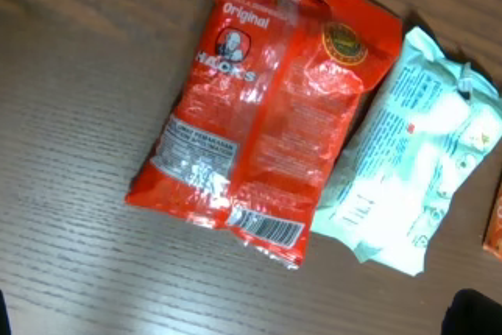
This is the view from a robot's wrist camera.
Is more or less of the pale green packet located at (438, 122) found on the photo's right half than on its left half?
more
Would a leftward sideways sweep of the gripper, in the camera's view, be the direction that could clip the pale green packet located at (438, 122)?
no
